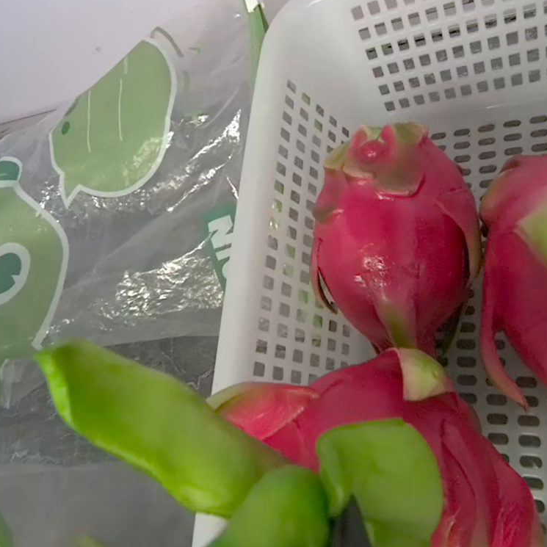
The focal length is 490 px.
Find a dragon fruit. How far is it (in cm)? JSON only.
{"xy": [394, 255], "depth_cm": 21.7}
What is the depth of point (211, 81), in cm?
31.2
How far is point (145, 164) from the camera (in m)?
0.310
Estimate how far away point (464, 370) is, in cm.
28.1
